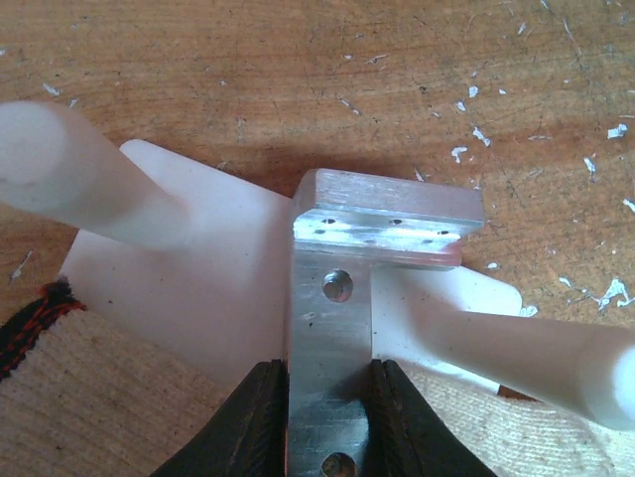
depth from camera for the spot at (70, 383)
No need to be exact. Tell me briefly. Its depth is about 97 millimetres.
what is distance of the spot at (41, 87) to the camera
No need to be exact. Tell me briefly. It's roughly 115 millimetres from the lens.
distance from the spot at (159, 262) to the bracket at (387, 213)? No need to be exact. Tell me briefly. They're about 62 millimetres apart.
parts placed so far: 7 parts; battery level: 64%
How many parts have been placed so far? 7 parts
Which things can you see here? I can see a silver metal bracket with holes, a white plate with two white posts, a beige cloth with a dark edge, and black gripper fingers.
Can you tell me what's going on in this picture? A close-up from above shows black gripper fingers on either side of a shiny metal bracket, over a white piece with two upright posts and a beige cloth on a wooden surface.
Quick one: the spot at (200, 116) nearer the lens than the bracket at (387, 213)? No.
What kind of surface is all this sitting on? It's a brown wooden surface with scratches and small pale flakes scattered on it.
